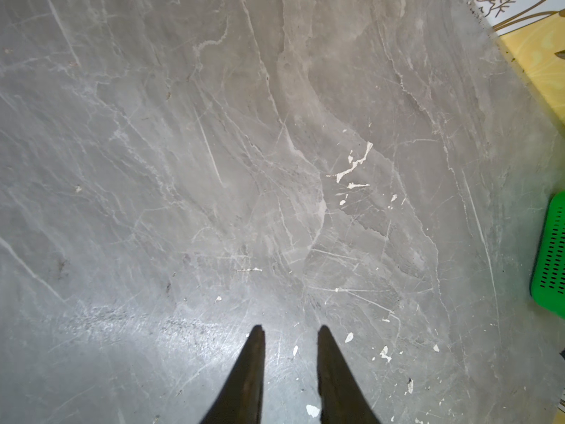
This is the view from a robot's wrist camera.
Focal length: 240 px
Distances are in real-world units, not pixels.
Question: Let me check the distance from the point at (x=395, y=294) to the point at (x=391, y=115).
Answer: around 7.9 in

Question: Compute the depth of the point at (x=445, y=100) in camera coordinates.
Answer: around 10.9 in

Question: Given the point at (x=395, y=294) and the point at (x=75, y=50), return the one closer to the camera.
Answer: the point at (x=75, y=50)

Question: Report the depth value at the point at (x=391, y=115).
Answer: around 10.1 in

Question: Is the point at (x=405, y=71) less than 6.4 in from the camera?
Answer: no

